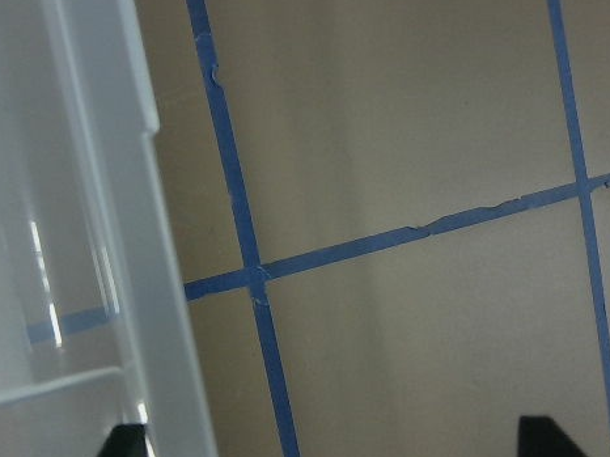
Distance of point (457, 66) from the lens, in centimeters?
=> ~37.8 centimeters
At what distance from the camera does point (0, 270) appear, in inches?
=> ~11.9 inches
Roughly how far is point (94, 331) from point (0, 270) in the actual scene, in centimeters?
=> ~5.7 centimeters
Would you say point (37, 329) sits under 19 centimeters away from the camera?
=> no
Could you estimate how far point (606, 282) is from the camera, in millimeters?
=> ~429 millimeters
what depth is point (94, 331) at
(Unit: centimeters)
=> ~32.0 centimeters
